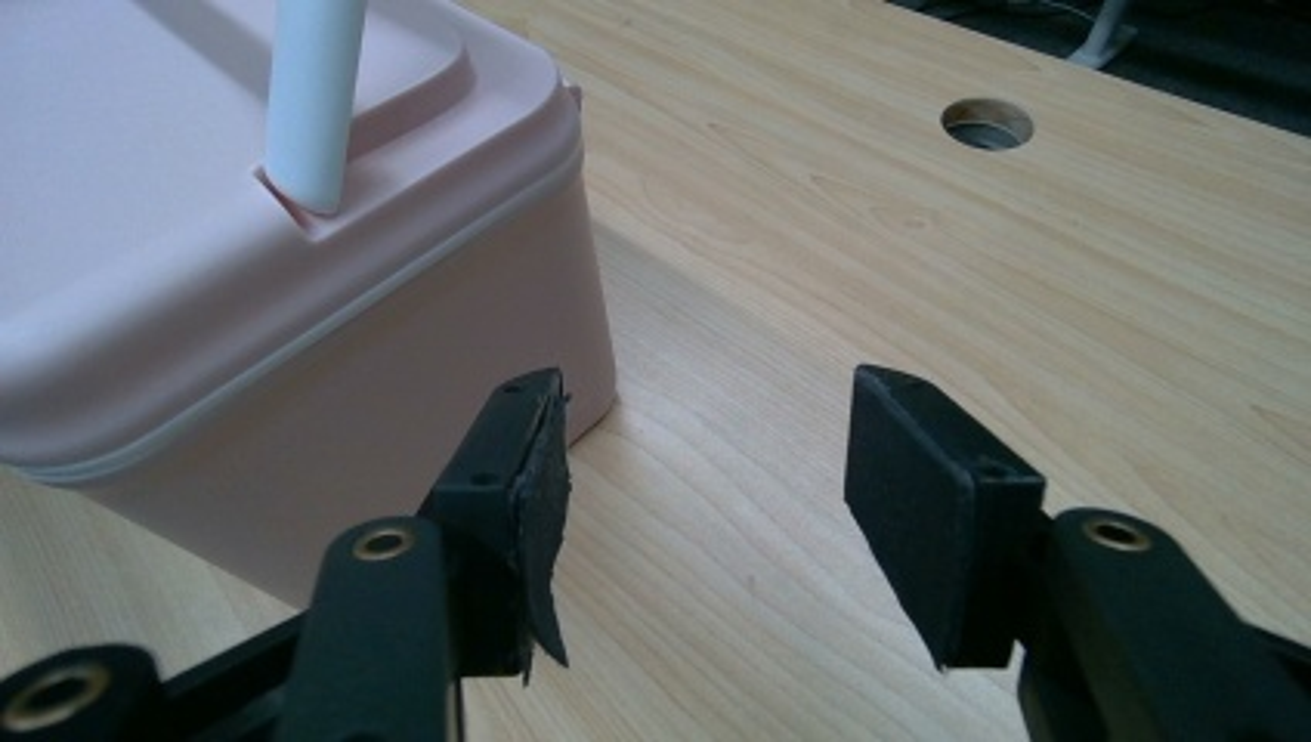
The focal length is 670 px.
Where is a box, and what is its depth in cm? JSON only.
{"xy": [261, 347], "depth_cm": 15.0}
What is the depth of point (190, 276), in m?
0.14
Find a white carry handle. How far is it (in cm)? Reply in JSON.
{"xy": [316, 119], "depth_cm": 13.9}
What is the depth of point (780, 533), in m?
0.25
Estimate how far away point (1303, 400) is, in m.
0.26
